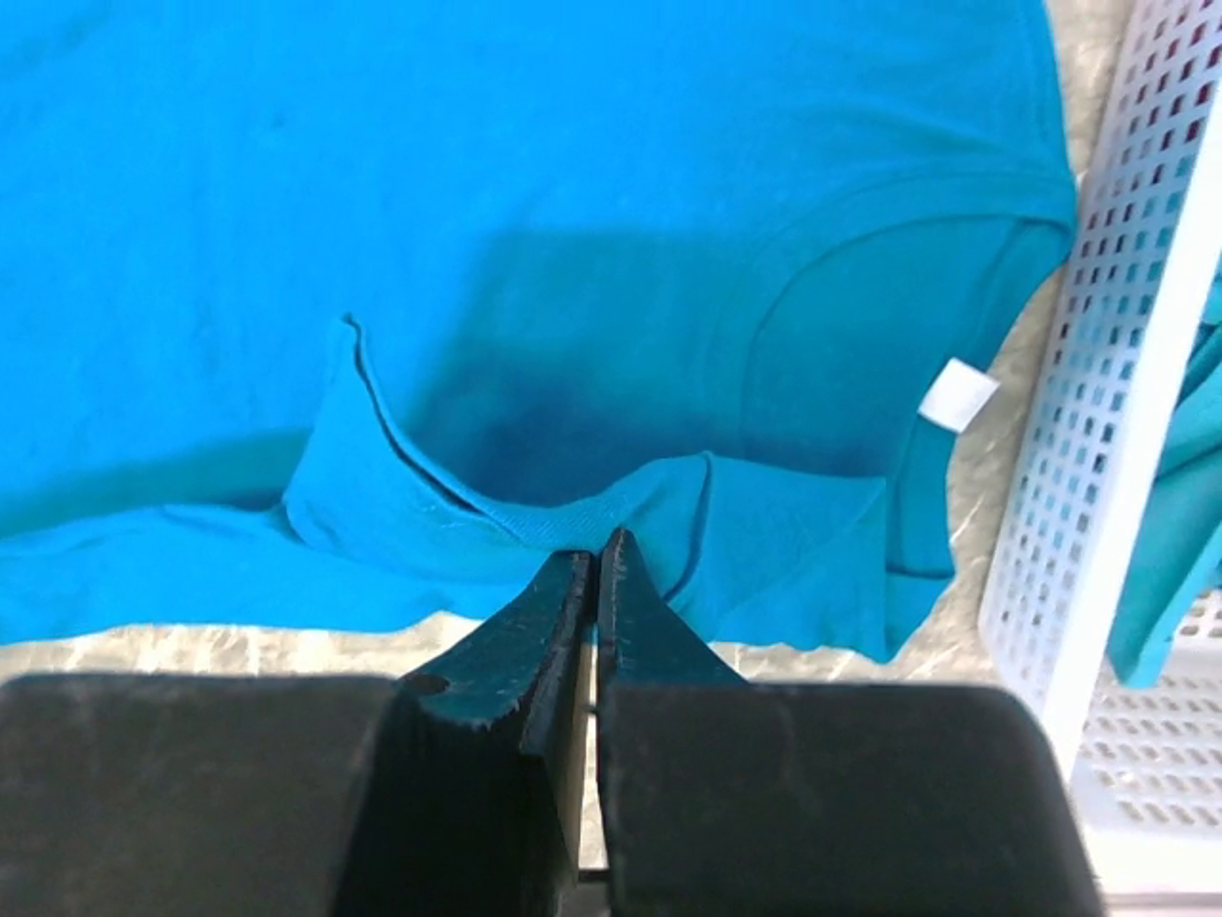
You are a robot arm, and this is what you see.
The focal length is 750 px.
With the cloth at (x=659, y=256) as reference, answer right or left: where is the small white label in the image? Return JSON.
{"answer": "right"}
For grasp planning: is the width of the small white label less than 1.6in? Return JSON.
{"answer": true}
